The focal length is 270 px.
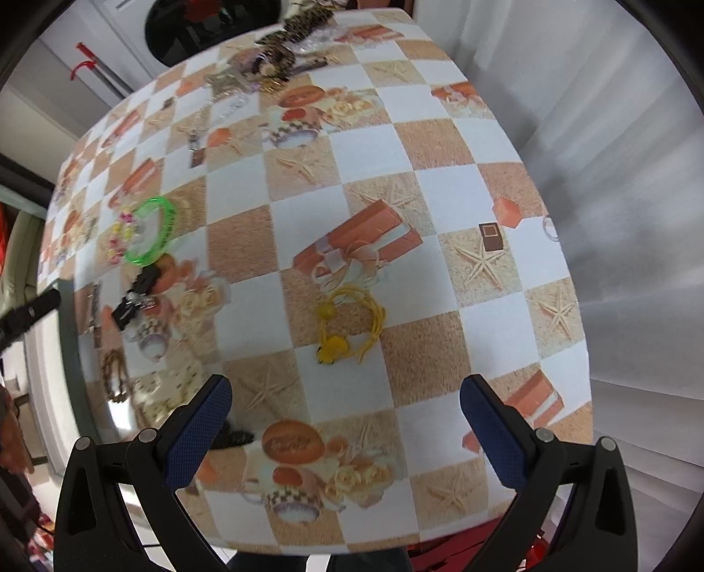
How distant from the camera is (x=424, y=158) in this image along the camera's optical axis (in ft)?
0.73

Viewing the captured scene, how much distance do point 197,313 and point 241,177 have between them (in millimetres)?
137

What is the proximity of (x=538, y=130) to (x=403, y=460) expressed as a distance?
51.6cm

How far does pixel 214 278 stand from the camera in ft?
0.73

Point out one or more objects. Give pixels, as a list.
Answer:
- yellow corded hair tie (353, 320)

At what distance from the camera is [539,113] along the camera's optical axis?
0.990 ft

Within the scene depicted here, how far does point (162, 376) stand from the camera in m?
0.17

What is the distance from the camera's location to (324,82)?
244mm

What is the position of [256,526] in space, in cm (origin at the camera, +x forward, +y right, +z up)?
(18.3, -8.6, -21.8)

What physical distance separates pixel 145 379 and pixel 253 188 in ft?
0.65

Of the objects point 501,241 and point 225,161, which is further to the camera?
point 225,161

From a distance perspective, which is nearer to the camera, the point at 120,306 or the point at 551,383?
the point at 551,383

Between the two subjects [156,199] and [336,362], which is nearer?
[336,362]

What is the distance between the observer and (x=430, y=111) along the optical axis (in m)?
0.23

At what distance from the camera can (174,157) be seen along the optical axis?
0.25 meters

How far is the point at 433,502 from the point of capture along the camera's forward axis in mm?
175

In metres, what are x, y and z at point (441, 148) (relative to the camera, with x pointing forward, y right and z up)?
(0.222, 0.093, 0.148)

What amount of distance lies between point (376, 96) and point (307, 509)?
1.370ft
